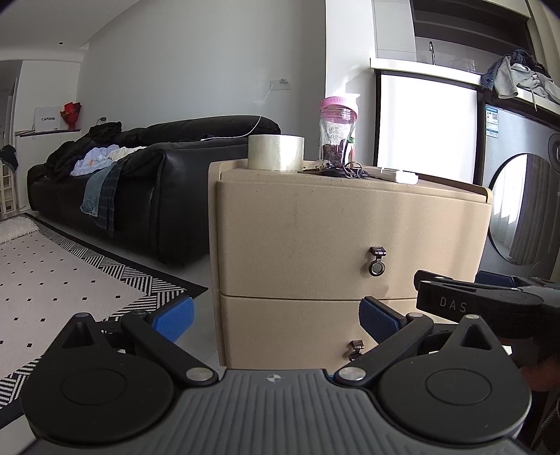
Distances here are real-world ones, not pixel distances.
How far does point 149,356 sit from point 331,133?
14.94 inches

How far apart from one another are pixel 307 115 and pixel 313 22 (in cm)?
76.2

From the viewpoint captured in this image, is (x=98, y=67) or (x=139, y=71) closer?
(x=139, y=71)

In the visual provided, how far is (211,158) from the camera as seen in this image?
0.976 m

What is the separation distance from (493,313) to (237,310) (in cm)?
31.4

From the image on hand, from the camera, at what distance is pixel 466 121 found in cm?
81.6

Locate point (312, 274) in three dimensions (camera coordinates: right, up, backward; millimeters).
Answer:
(46, -52, -335)

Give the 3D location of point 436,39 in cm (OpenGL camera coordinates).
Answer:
(107.1, 130.2, -111.8)

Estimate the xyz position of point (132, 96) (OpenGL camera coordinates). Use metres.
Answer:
(-1.587, 1.524, -2.270)

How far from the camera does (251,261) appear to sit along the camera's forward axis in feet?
1.091

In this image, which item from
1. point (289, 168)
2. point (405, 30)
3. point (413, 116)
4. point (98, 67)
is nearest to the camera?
point (289, 168)

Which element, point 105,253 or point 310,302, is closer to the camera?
point 310,302

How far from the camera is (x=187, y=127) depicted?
173.0 centimetres

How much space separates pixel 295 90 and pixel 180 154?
46.12 inches

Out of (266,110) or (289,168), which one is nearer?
(289,168)

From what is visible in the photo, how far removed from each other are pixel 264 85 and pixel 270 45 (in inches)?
13.77

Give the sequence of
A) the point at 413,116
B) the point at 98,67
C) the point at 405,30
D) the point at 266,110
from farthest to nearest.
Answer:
the point at 98,67 → the point at 266,110 → the point at 405,30 → the point at 413,116

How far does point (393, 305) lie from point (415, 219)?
130 millimetres

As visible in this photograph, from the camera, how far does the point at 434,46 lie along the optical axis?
115.8cm

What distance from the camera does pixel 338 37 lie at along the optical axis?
3.352 feet

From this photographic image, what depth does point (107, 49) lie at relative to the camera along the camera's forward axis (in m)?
2.287

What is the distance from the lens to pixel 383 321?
0.109m

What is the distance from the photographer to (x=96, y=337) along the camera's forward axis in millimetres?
70
